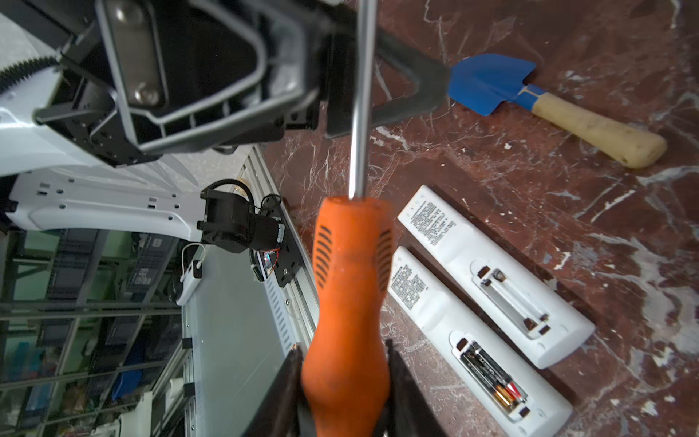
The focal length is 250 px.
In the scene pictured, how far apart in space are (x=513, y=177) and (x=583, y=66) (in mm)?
103

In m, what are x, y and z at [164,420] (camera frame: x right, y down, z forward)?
(-0.485, 0.516, 0.677)

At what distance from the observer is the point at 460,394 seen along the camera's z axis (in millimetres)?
234

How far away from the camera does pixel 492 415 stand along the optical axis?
214mm

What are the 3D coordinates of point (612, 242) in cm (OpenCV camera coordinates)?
(20.5, 1.5, 18.5)

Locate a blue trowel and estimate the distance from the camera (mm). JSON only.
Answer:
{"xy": [491, 81], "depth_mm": 263}

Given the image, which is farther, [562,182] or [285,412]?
[562,182]

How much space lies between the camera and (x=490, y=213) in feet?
0.809

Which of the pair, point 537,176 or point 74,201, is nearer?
point 537,176

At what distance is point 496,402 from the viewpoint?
0.651 feet

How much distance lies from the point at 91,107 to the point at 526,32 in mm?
400

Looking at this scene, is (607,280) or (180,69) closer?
(180,69)

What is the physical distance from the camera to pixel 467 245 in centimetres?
23.7

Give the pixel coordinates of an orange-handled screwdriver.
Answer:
(352, 265)

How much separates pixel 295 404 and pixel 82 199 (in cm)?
39.1

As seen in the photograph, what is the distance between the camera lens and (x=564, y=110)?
0.207 m

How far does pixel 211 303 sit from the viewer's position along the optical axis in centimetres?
67.1

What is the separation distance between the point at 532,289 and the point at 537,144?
12.7 cm

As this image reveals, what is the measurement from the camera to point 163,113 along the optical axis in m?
0.084
